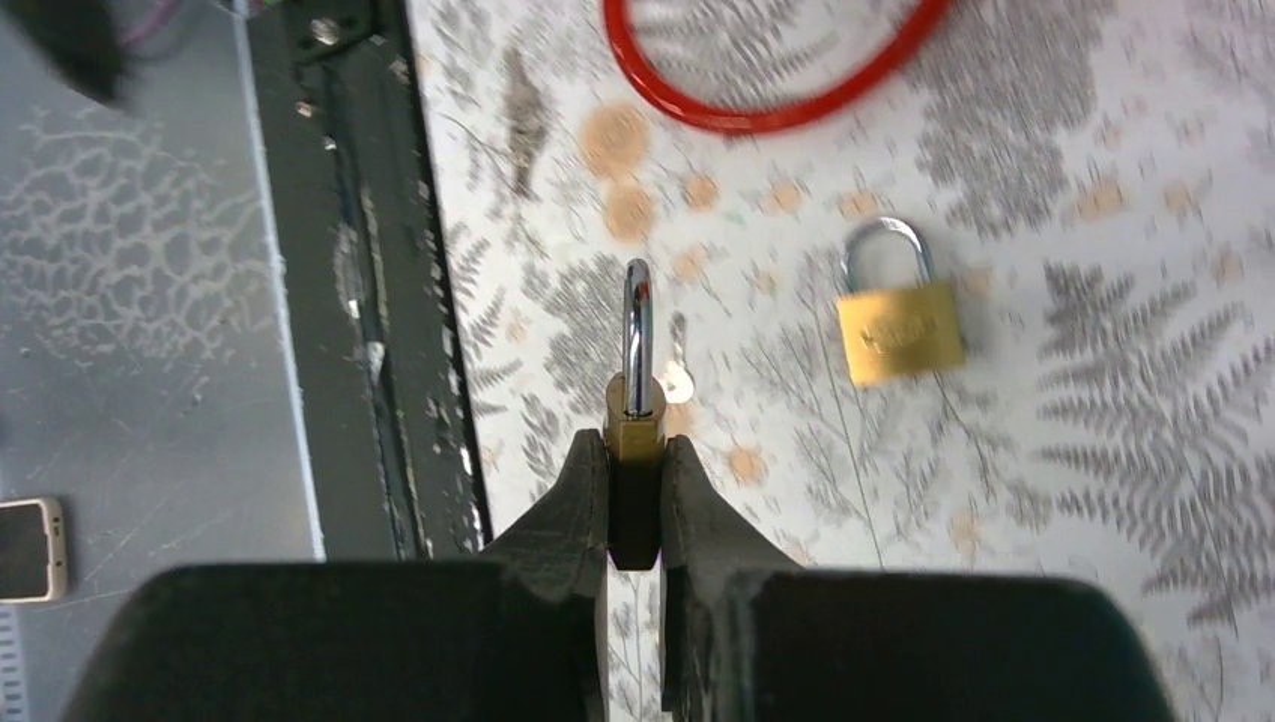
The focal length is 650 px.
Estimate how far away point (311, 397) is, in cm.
41.4
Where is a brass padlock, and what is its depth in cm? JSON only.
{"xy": [901, 322], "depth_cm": 28.1}
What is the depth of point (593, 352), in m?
0.350
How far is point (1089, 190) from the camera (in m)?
0.270
